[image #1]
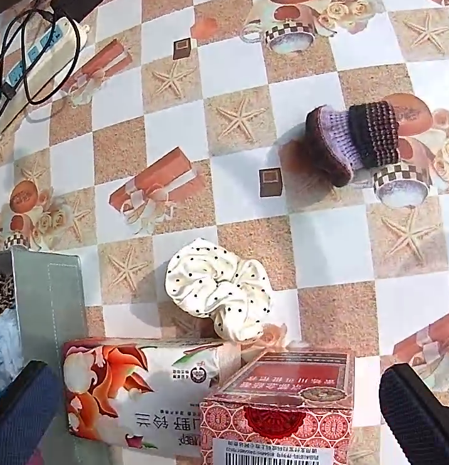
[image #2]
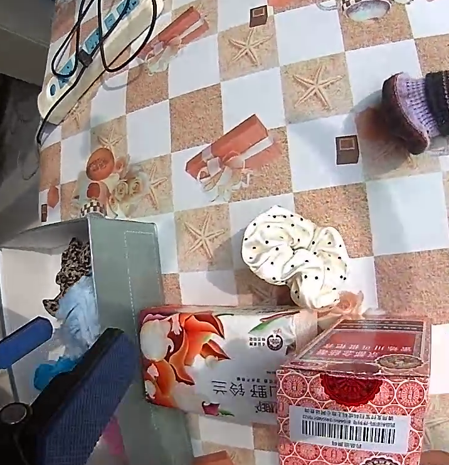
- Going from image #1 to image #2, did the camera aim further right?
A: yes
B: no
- B: no
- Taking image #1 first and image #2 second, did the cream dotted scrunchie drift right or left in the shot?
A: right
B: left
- A: right
